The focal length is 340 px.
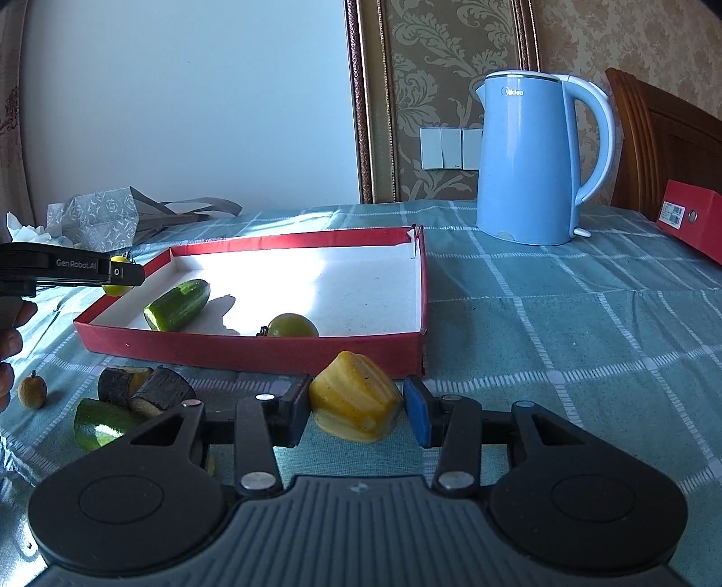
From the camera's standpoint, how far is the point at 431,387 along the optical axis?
198 mm

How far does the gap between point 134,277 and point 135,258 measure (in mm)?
352

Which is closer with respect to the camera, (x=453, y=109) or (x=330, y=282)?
(x=330, y=282)

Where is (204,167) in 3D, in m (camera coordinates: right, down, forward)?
(-0.386, -0.333, 0.738)

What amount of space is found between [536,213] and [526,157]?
74mm

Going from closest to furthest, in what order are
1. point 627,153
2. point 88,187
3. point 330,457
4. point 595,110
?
point 330,457 < point 595,110 < point 627,153 < point 88,187

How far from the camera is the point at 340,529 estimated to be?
0.045m

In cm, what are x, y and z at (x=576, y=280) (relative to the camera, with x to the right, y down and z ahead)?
(22.9, -2.2, 30.2)

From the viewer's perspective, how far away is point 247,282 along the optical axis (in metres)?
0.343

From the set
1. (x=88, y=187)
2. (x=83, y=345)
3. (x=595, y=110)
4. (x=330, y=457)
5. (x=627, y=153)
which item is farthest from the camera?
(x=88, y=187)

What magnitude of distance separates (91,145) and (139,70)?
0.286 m

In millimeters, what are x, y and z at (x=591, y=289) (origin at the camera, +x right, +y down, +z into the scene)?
(235, -11, 282)

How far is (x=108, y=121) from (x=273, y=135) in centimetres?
56.3

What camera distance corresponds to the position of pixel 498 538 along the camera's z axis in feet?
0.131

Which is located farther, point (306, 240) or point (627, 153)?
point (627, 153)

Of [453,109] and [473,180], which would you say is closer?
[453,109]

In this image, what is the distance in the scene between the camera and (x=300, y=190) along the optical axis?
29.15 inches

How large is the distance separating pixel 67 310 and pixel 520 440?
511mm

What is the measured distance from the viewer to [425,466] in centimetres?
14.9

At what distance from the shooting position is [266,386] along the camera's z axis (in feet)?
0.682

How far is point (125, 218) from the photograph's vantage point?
52.5 centimetres

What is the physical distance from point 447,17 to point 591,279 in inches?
23.66

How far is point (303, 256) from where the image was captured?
371 mm
